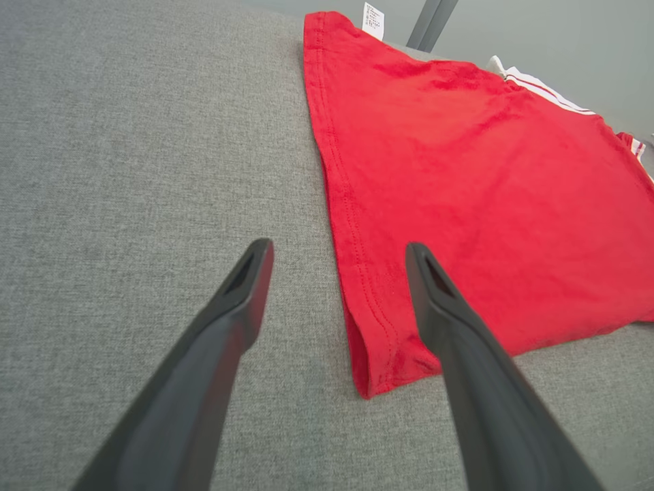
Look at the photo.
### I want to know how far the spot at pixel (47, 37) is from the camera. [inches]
9 in

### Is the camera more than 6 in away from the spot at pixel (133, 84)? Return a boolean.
True

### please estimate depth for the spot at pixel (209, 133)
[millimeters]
208 mm

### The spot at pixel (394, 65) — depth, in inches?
12 in

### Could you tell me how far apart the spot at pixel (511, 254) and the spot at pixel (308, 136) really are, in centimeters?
16 cm

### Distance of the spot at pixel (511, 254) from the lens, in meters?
0.23 m

